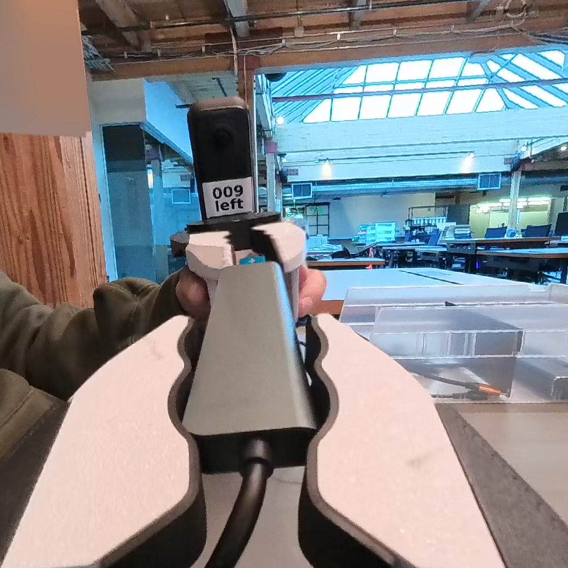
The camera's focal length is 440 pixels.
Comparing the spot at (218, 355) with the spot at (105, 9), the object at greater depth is the spot at (105, 9).
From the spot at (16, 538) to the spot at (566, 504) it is 32.4 centimetres.
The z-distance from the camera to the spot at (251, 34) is 536.2 centimetres.
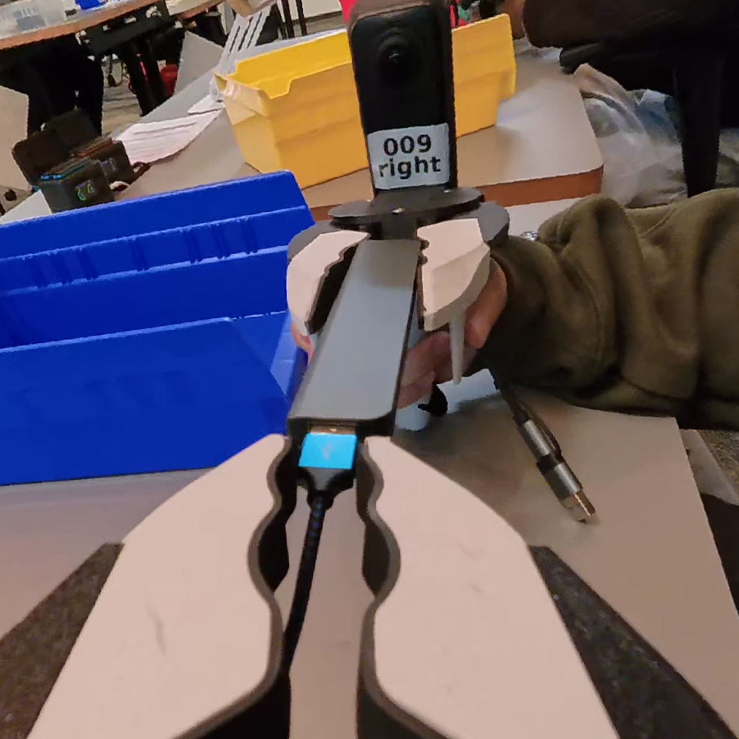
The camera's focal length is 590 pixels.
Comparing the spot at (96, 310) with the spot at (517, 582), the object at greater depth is the spot at (96, 310).
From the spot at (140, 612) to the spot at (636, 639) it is 6.7 centimetres.
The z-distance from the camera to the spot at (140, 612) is 7.4 centimetres.
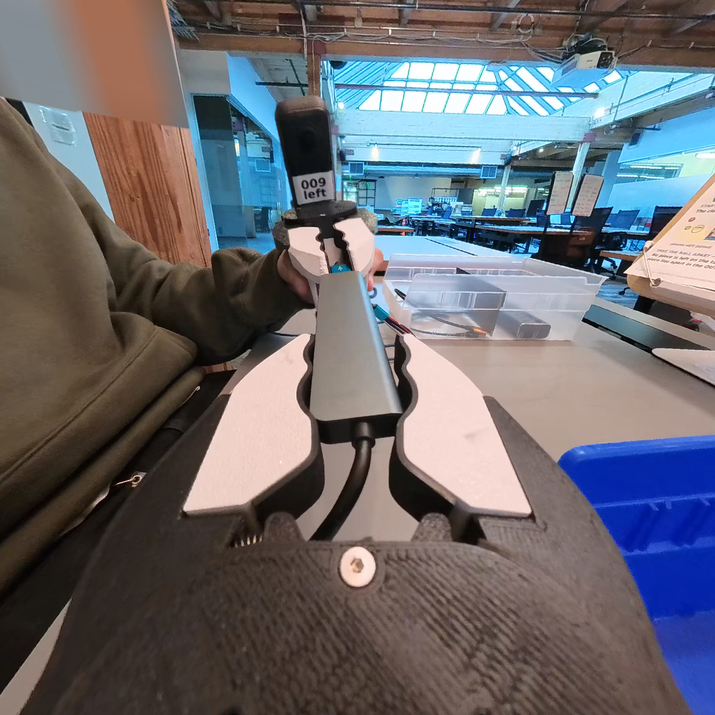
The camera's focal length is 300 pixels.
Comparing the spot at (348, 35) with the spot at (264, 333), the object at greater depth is the spot at (348, 35).
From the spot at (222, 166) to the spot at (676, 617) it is 635.0 centimetres.
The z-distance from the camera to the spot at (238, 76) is 454.1 centimetres.
